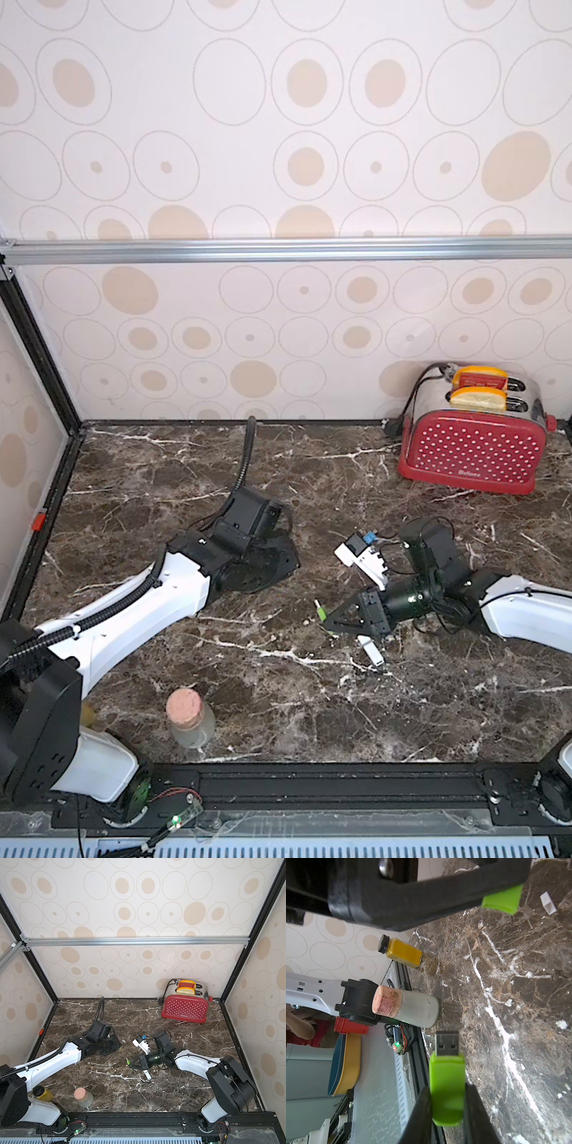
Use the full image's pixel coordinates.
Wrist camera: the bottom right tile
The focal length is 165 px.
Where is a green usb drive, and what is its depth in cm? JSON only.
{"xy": [447, 1073], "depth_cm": 8.4}
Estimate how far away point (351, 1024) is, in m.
0.670
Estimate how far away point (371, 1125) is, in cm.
45.1
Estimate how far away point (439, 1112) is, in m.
0.087
